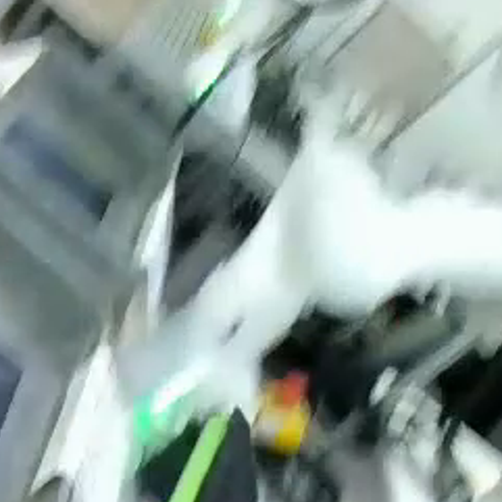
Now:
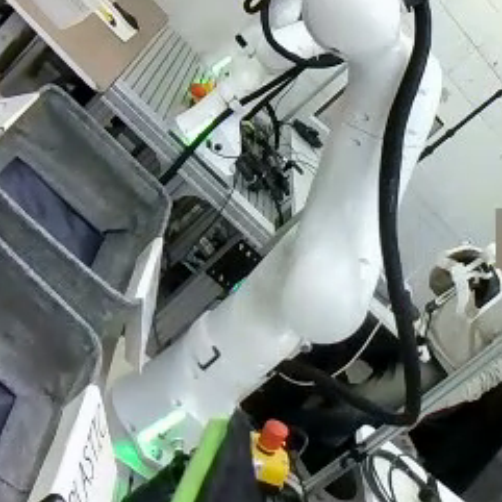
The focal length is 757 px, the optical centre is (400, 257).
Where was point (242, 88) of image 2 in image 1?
[250, 36]
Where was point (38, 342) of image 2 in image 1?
[41, 316]
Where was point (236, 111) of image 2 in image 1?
[244, 61]
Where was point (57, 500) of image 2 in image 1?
[63, 482]
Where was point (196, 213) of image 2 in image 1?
[209, 165]
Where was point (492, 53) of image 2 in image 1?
out of view
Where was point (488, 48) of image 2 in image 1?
out of view
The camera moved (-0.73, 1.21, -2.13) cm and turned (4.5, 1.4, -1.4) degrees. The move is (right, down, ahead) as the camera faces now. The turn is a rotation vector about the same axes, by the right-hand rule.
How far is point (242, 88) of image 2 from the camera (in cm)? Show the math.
In image 1: (250, 36)
Lens distortion: too large to triangulate
Depth ~ 199.8 cm
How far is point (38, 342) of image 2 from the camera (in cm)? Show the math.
In image 1: (41, 316)
Lens distortion: too large to triangulate
Depth ~ 63.0 cm
